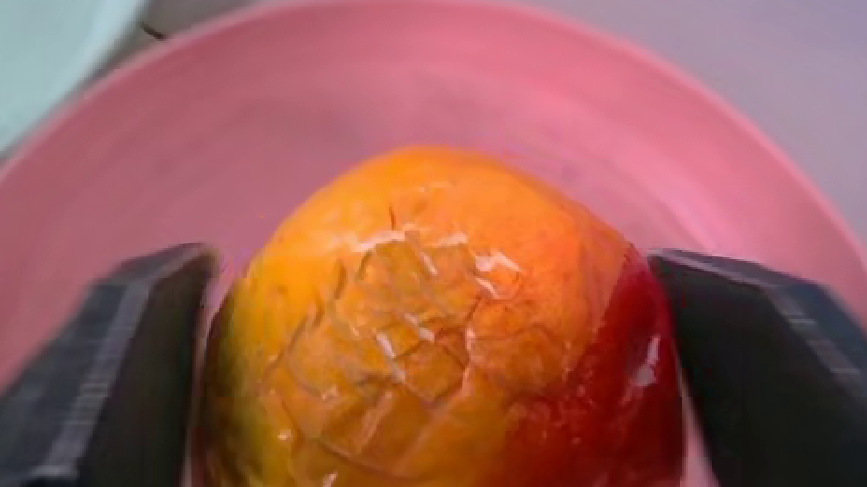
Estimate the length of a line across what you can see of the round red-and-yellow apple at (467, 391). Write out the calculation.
Physical span: about 5.7 cm
Opposite edges: (204, 391), (679, 391)
Apparent span = 679 - 204 = 475 px
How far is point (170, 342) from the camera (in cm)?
8.4
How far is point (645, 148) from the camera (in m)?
0.172
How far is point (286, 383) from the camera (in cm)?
7.9
